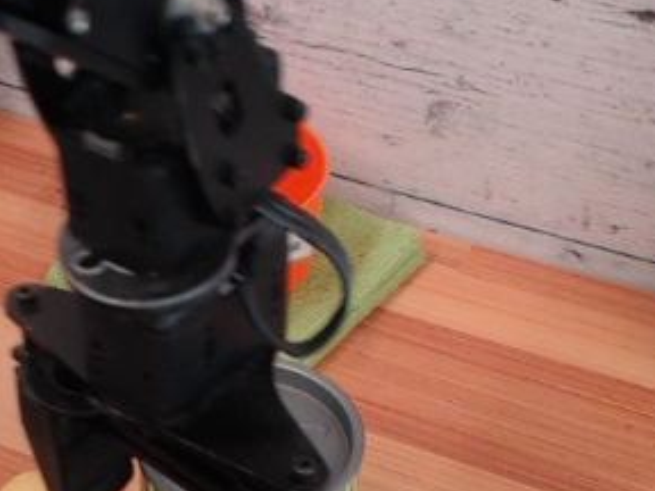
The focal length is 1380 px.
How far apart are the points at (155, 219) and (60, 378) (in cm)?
8.8
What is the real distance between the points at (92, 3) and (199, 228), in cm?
8.0
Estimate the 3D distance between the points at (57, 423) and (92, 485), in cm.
3.4
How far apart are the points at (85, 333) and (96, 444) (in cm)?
6.2
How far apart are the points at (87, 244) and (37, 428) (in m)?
0.080
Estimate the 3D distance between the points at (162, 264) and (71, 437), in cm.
9.1
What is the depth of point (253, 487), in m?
0.329
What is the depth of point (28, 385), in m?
0.362
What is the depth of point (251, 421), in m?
0.329
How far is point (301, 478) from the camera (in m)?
0.316
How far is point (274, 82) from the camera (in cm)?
28.1
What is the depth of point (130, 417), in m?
0.332
